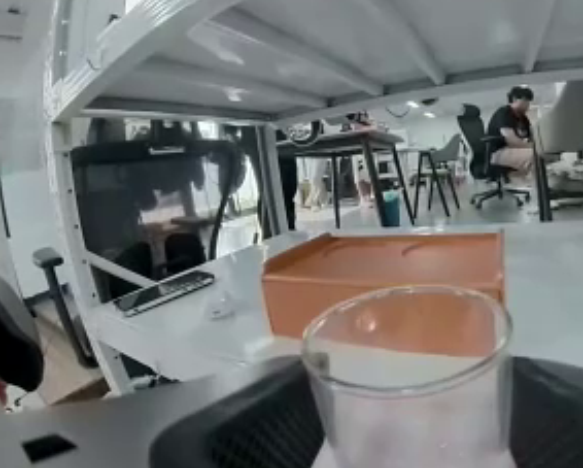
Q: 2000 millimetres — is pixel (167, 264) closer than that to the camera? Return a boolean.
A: true
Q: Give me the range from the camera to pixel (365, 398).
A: 76 millimetres
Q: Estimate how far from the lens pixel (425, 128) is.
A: 3219 millimetres
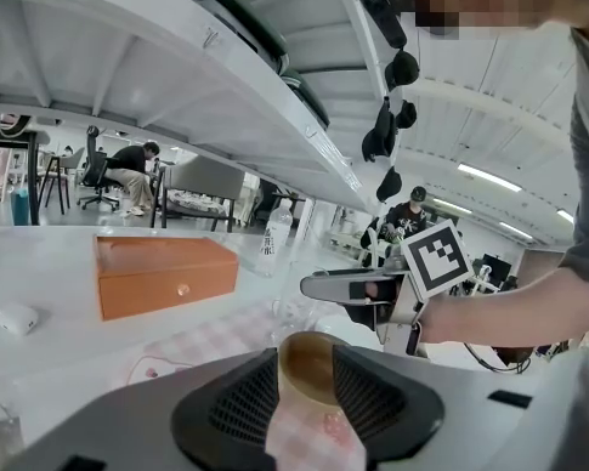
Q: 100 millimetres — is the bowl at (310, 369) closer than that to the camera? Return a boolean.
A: false
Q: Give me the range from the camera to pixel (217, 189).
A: 985 millimetres
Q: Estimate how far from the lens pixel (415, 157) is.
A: 3360 millimetres
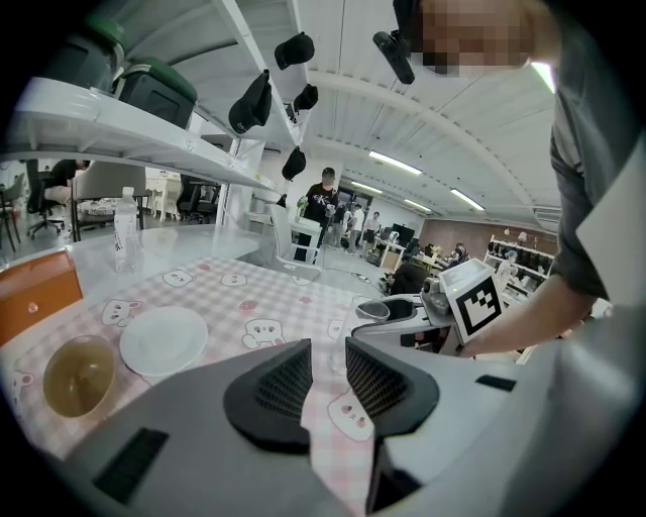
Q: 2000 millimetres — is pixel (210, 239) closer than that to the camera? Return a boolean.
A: true
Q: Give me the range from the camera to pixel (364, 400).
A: 73 millimetres
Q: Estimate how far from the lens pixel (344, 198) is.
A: 4857 millimetres
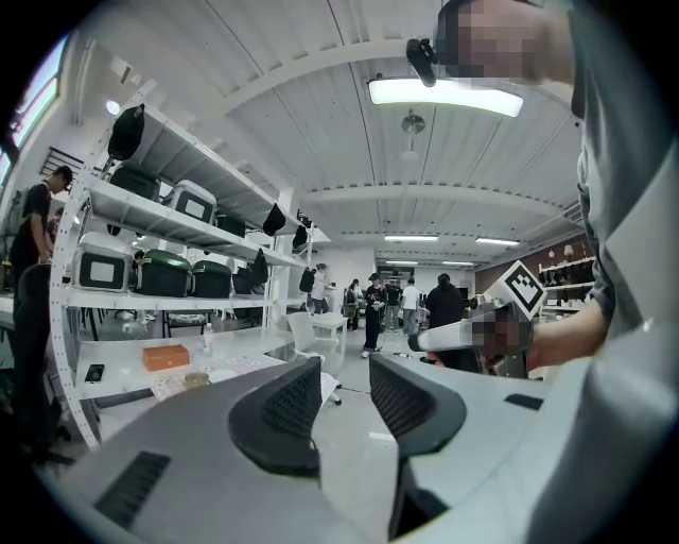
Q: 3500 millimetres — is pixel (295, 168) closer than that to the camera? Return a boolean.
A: true
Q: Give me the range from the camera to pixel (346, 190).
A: 2528 millimetres
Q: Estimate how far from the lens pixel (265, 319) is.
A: 2029 millimetres
